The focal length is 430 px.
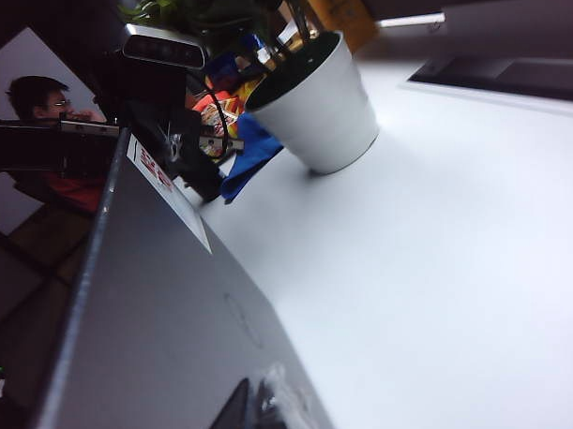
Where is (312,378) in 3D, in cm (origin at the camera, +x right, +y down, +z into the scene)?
(2.2, 13.6, 35.2)

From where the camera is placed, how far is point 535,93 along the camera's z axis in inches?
17.40

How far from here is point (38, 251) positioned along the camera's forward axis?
125.18 inches

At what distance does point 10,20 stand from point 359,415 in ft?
11.374

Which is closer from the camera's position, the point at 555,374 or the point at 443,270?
the point at 555,374

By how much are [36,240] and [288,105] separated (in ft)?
10.632

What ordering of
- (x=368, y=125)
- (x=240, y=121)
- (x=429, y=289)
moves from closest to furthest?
(x=429, y=289)
(x=368, y=125)
(x=240, y=121)

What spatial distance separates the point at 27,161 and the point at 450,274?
1.442 feet

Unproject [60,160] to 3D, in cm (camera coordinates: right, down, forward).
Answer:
(-24.4, -5.8, 46.9)

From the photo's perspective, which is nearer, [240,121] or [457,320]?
[457,320]

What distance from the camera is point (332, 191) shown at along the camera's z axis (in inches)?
21.89

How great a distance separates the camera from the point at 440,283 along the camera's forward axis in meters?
0.342

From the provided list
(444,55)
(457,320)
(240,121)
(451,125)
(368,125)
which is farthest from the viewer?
(240,121)

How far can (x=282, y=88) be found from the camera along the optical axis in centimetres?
59.6

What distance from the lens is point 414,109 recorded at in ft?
1.907

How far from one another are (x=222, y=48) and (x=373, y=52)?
19.15 inches

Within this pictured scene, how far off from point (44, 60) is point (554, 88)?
3.207 metres

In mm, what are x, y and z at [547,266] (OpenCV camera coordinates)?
(181, 36, 295)

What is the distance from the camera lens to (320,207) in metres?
0.547

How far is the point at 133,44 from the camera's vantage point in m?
0.381

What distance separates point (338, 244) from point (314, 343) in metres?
0.123

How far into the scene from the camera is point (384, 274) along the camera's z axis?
0.388 metres
